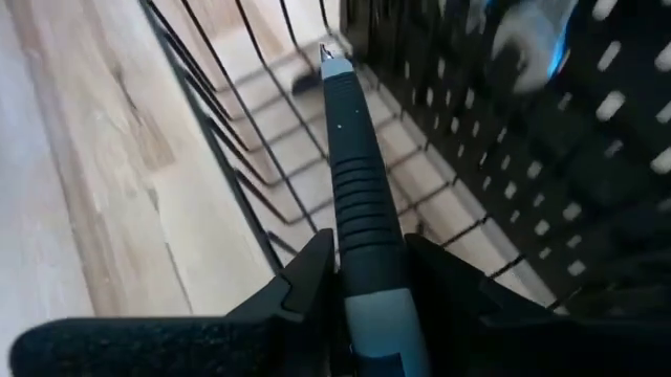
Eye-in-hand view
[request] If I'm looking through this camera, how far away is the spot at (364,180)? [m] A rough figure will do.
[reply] 0.10 m
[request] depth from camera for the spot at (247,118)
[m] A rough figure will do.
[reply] 0.29 m
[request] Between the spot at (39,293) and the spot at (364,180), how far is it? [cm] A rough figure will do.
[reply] 26 cm
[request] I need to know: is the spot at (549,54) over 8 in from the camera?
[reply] no
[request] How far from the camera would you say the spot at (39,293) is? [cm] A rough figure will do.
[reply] 23 cm
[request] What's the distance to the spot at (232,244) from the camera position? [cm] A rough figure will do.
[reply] 25 cm
